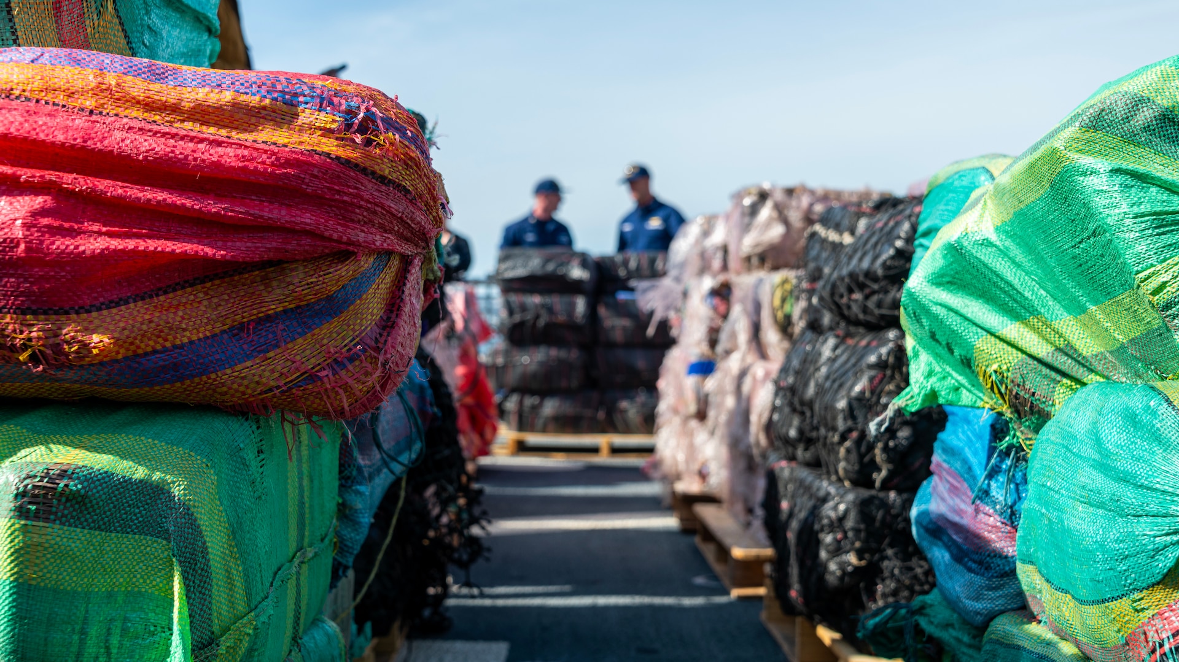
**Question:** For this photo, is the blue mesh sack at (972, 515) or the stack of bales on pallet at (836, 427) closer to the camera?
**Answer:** the blue mesh sack

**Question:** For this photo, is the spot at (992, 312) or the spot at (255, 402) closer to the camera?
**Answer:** the spot at (255, 402)

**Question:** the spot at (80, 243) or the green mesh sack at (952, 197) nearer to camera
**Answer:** the spot at (80, 243)

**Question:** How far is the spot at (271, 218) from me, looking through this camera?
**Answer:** 2.18 m

